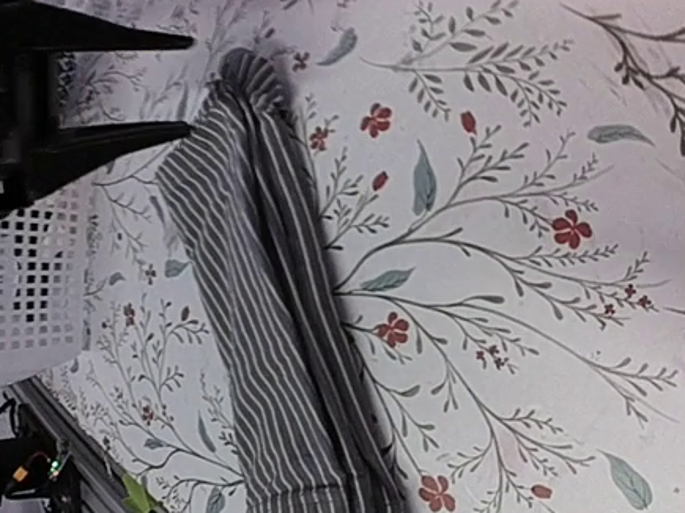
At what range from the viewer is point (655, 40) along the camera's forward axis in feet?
0.530

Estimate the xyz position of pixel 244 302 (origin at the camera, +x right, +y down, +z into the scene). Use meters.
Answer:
(-0.049, 0.023, 0.267)

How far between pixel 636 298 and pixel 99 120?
1.495 ft

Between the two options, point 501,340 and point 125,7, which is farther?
point 125,7

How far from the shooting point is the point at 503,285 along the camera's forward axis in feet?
0.652

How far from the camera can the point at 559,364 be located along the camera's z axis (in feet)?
0.595

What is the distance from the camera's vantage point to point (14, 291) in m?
0.361

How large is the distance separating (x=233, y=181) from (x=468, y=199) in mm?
127

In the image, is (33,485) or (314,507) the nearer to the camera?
(314,507)

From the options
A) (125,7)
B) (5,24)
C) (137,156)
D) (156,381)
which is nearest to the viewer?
(5,24)

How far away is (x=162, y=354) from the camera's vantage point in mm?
356

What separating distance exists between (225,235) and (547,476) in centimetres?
20.5

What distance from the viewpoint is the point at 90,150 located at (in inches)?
8.54

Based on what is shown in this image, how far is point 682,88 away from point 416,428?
172 mm

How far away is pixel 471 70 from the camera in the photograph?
0.695ft

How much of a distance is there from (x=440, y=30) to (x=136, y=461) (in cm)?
37.2

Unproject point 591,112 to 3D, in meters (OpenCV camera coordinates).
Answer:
(0.090, -0.054, 0.178)

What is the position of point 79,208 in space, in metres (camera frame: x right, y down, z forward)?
(-0.226, -0.044, 0.426)

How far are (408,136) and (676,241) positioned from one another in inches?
4.75

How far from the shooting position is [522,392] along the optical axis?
190mm

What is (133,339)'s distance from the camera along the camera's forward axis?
1.269 feet

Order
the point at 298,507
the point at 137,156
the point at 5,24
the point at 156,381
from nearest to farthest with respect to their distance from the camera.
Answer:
1. the point at 5,24
2. the point at 298,507
3. the point at 156,381
4. the point at 137,156

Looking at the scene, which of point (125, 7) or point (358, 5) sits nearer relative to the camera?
point (358, 5)
